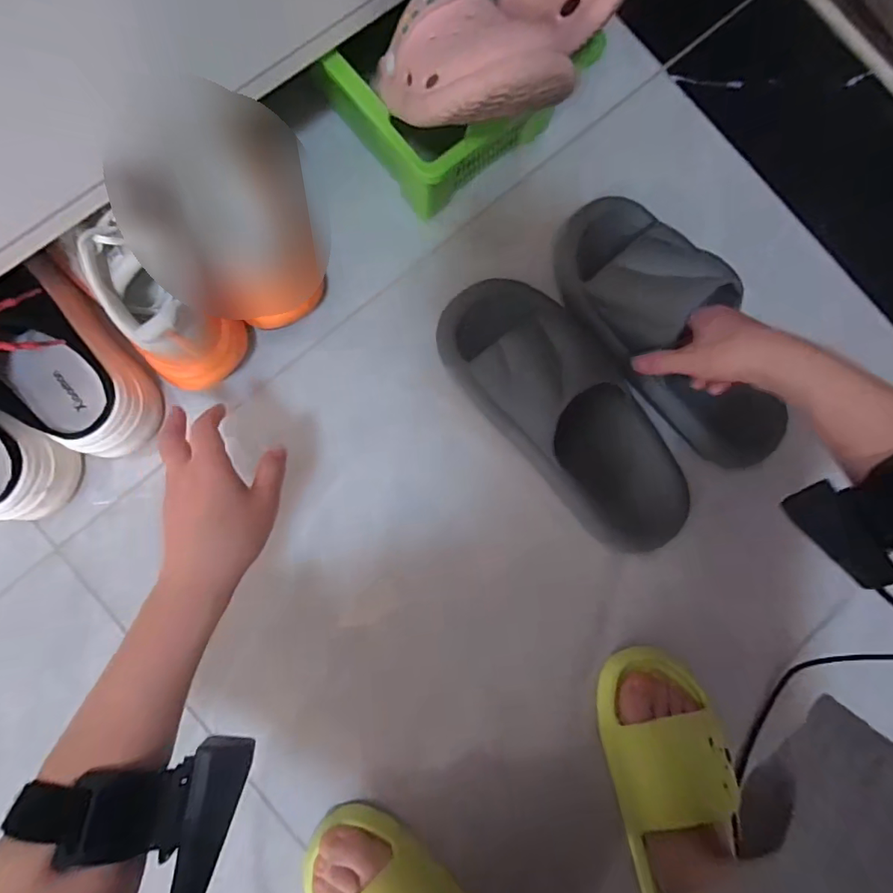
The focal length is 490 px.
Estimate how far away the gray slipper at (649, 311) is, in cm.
46.4
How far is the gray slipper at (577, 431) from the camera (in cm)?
46.6
